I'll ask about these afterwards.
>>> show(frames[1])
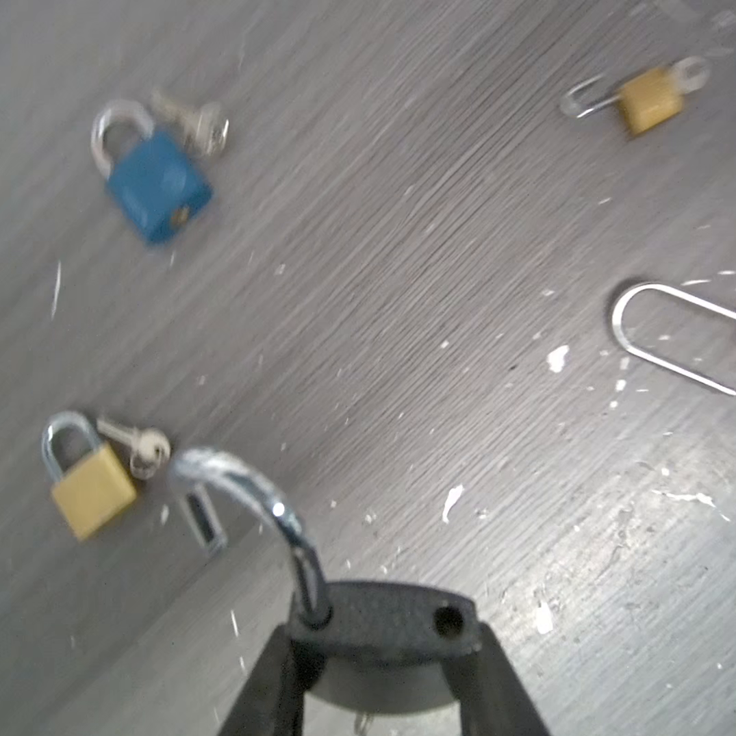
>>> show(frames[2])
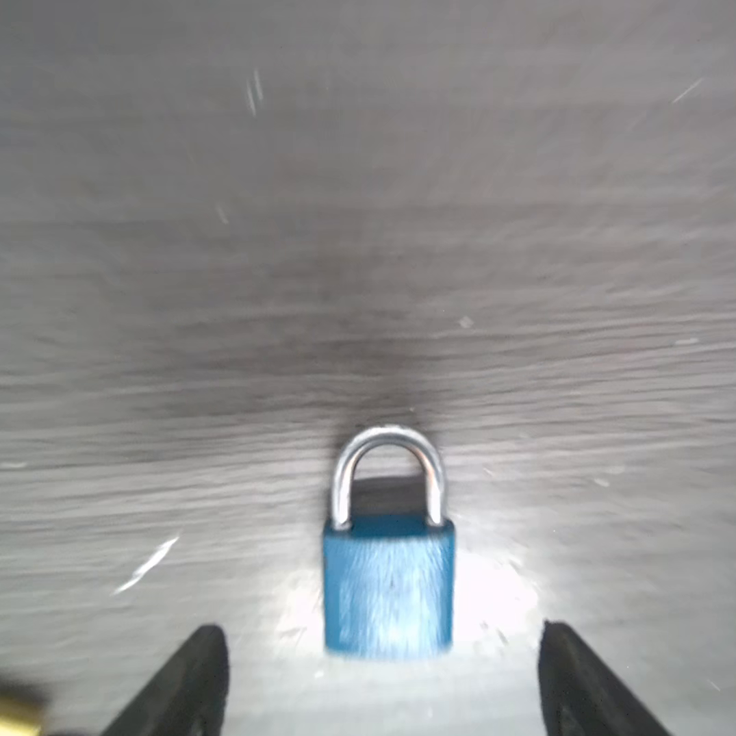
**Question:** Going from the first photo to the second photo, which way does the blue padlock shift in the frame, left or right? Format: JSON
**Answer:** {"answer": "right"}

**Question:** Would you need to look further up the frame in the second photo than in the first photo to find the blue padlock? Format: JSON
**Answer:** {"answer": "no"}

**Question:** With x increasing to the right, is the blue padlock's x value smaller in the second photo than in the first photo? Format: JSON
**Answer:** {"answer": "no"}

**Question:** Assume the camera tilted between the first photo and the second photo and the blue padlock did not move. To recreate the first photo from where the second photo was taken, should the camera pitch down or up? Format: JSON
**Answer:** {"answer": "down"}

